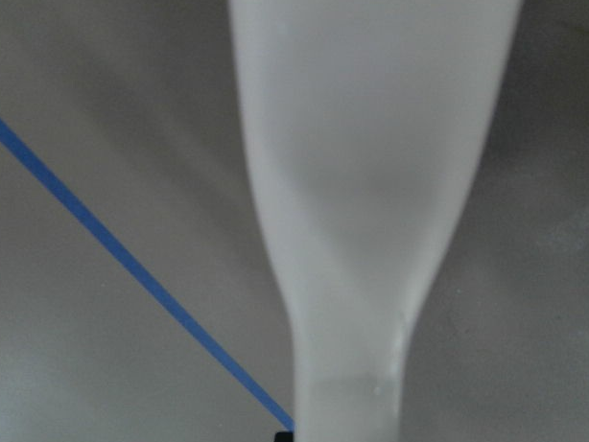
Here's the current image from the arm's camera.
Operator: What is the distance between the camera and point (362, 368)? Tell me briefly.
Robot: 16.6 cm or so.
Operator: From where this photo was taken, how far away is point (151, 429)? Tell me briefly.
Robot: Approximately 32.1 cm.
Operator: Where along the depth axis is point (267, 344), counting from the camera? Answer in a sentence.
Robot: Point (267, 344) sits about 21.6 cm away.
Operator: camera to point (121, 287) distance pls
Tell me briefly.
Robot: Depth: 21.7 cm.
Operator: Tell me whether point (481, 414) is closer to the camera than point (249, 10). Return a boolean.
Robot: false
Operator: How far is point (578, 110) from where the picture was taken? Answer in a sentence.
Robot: I'd say 11.2 cm.
